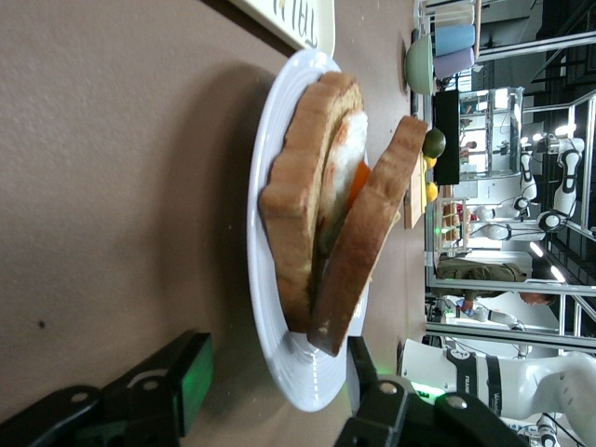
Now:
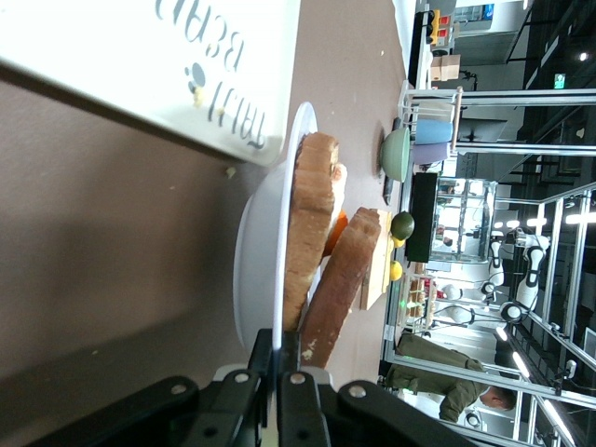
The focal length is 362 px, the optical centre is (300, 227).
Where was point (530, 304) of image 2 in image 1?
[568, 210]
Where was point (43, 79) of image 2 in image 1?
out of view
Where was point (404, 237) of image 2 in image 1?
[436, 154]
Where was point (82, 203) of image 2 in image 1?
[201, 84]
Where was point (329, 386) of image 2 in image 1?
on the gripper
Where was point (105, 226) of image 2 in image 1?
[219, 109]
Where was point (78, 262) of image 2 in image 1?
[207, 140]
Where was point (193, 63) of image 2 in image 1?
out of view
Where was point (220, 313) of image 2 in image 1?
hidden
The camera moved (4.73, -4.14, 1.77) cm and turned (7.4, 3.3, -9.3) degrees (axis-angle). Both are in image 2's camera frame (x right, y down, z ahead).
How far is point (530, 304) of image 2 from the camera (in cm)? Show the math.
Same point in image 1: (568, 210)
Lens distortion: small
Without the rotation = (568, 210) rotated by (-7.4, -3.3, 9.3) degrees = (535, 297)
Disparity in y = 297 - 304 = -7 px, too small to triangulate
Depth ≈ 218.8 cm
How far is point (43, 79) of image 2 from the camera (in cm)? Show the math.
Same point in image 1: out of view, so can't triangulate
Depth ≈ 13.3 cm
